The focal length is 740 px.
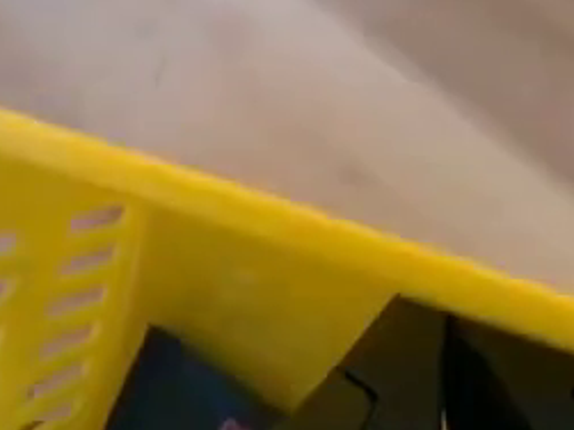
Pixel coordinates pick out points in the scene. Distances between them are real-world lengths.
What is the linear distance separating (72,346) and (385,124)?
62 millimetres

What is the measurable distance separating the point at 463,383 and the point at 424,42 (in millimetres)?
60

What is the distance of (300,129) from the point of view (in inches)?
4.97

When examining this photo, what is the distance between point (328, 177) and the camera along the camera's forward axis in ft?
0.416

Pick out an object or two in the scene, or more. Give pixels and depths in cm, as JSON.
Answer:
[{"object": "dark tube", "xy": [177, 403], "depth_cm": 13.5}]

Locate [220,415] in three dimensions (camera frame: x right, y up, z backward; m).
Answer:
(-0.011, -0.035, -0.133)

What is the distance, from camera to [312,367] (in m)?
0.132

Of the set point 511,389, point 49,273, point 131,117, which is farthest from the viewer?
point 131,117

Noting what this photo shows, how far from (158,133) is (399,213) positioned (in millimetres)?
44

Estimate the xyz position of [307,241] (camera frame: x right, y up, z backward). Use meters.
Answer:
(0.002, -0.003, -0.078)

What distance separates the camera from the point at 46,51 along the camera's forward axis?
0.435ft

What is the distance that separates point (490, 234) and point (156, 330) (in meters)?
0.060

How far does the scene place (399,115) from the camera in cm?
12.2

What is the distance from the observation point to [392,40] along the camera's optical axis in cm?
12.0

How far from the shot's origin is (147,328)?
0.443ft

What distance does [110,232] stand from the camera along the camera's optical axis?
0.124m

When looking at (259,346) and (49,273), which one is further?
(259,346)
